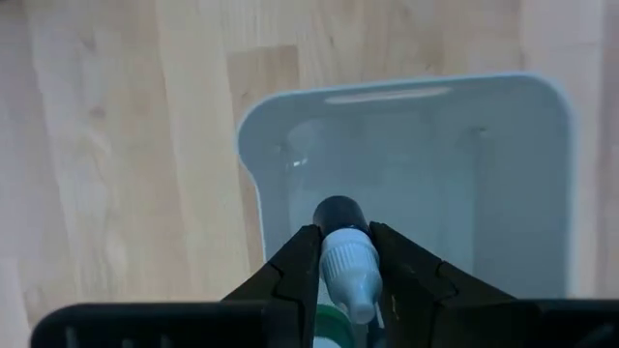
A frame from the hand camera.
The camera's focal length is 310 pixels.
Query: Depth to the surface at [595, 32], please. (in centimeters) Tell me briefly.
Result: About 17.7 cm from the camera.
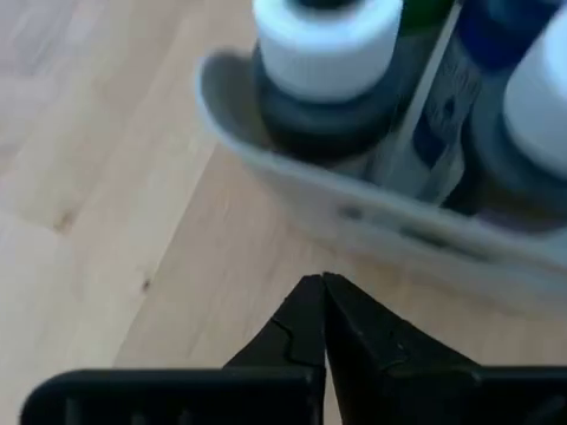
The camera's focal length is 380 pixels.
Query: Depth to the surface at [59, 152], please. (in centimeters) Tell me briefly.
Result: About 18.5 cm from the camera.
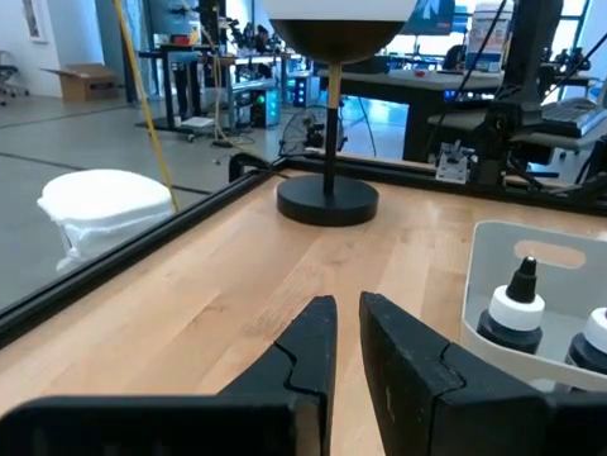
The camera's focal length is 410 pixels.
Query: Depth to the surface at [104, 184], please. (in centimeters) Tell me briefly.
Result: About 136.4 cm from the camera.
